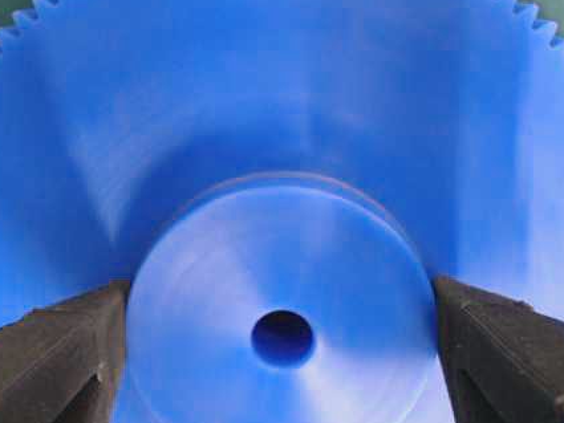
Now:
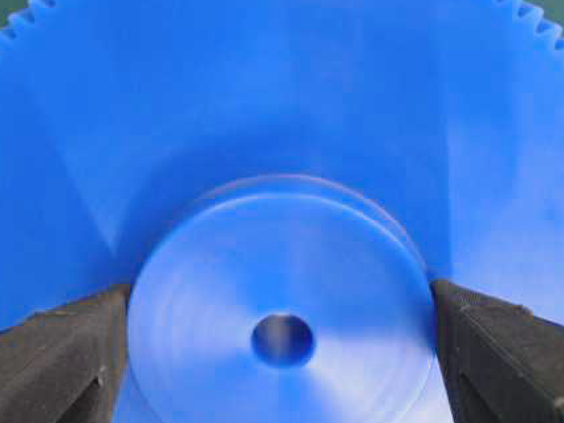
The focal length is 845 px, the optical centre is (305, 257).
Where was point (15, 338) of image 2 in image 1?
on the gripper
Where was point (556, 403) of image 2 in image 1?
on the gripper
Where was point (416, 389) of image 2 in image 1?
moved
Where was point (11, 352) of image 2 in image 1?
on the gripper
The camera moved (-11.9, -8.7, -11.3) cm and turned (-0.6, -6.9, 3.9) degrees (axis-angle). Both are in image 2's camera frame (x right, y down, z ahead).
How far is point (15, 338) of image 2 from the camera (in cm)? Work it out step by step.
Match in image 1: it moves with the camera, so can't triangulate
Depth: about 12.7 cm
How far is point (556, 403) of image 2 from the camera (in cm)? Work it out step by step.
Match in image 1: it moves with the camera, so can't triangulate
Depth: about 9.8 cm
